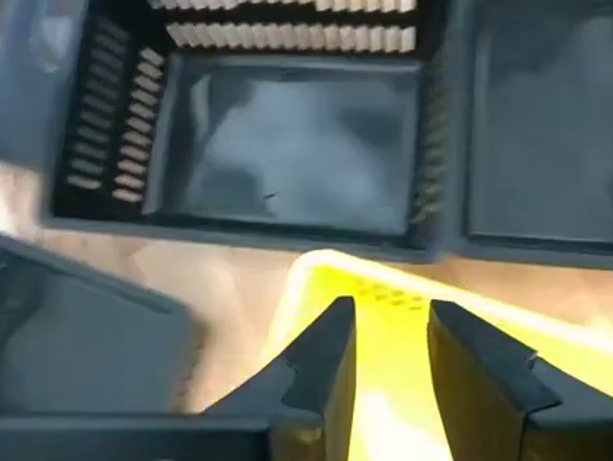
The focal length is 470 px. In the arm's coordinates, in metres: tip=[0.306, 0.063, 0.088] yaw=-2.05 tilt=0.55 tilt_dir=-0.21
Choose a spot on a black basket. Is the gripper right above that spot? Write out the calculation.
Black basket: pixel (612, 134)
Where the gripper would land: (416, 311)
Offset right in the picture ≈ 0.087 m
Offset up in the picture ≈ 0.077 m
Picture right, in the arm's axes = (cos(yaw), sin(yaw)) = (cos(-2.05), sin(-2.05)) = (-0.461, -0.887)
Picture up, in the arm's axes = (-sin(yaw), cos(yaw)) = (0.887, -0.461)
Move = offset right · picture right + offset up · picture up = 0.087 · (-0.461, -0.887) + 0.077 · (0.887, -0.461) = (0.028, -0.113) m
Target = tip + move = (0.306, 0.063) + (0.028, -0.113) = (0.334, -0.050) m
Distance to move = √(0.028² + (-0.113)²) = 0.116 m
Lined up (within 0.02 m)? 0.116 ≥ 0.02, so no
